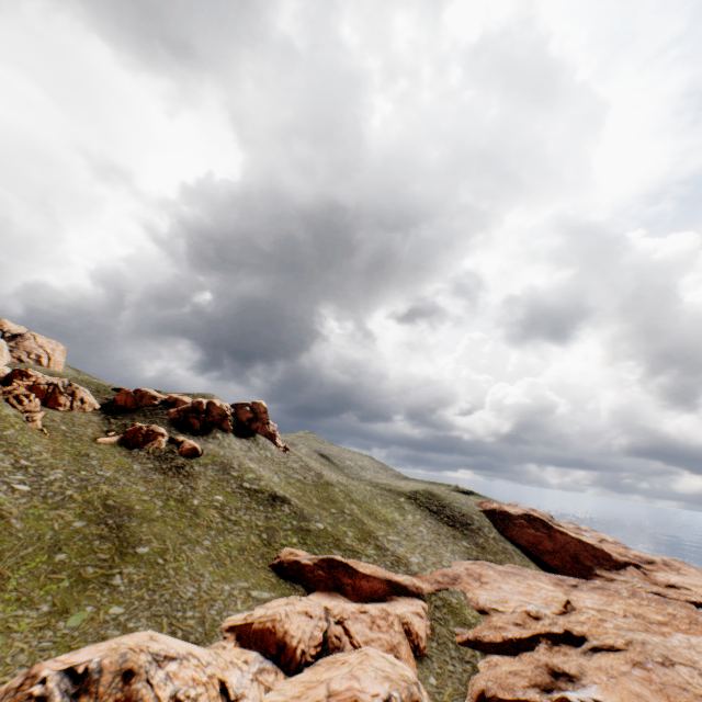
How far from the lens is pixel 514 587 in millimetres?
46906

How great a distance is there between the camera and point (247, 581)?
35.1 metres

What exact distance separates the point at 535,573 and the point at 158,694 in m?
55.8

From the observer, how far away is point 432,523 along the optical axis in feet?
208

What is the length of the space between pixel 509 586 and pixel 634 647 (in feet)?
50.1

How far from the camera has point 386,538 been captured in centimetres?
5284

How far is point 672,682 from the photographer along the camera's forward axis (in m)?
30.4

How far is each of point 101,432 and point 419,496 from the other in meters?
58.7

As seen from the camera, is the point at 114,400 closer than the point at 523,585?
No

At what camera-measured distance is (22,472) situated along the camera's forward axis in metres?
38.5

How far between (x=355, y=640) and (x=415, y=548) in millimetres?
24571

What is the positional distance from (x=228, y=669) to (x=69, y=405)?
5216cm

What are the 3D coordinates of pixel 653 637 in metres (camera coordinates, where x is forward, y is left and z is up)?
(39.28, -33.82, -32.10)

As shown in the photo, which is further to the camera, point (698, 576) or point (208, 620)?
point (698, 576)

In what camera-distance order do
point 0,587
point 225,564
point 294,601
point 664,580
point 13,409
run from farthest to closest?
point 664,580 → point 13,409 → point 225,564 → point 294,601 → point 0,587

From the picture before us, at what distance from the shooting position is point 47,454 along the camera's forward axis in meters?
43.6

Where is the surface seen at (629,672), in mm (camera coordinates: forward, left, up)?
(30062, -23815, -27573)

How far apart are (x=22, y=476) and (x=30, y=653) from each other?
74.4ft

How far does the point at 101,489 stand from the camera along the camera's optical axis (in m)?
40.8

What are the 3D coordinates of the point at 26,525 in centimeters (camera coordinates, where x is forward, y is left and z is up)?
(3184, 2941, -1587)

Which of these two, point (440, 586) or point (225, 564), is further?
point (440, 586)

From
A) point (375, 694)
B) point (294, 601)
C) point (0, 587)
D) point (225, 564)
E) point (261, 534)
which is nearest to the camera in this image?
point (375, 694)

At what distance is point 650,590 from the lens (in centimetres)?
5772
